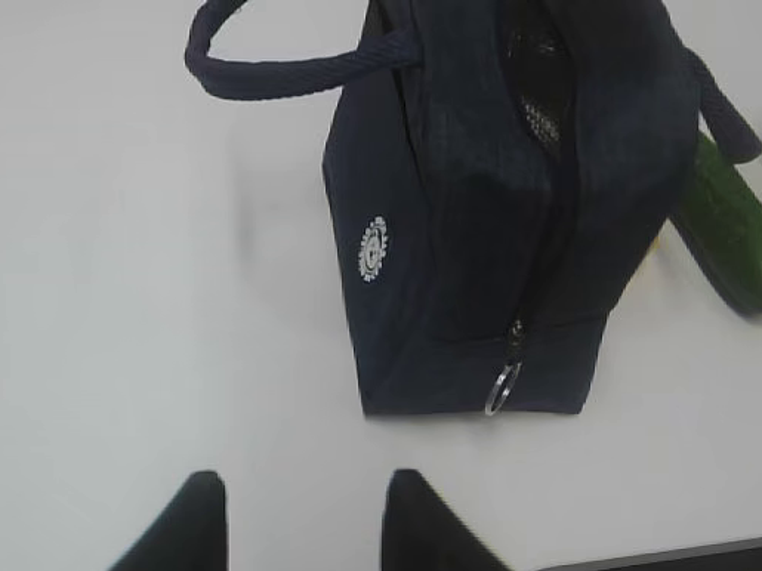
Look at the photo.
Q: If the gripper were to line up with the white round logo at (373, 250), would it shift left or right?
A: Right.
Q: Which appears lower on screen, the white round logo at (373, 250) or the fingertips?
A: The fingertips are lower in the image.
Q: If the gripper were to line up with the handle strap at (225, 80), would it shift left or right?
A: Left.
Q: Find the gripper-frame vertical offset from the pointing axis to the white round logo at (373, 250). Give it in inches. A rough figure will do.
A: Down by 1 inch.
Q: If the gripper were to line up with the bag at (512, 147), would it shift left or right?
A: Right.
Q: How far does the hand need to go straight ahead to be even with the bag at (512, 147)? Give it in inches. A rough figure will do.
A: 8 inches.
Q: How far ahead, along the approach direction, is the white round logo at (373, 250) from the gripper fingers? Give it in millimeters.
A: 280 millimeters.
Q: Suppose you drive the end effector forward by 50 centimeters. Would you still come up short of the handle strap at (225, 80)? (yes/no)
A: No.
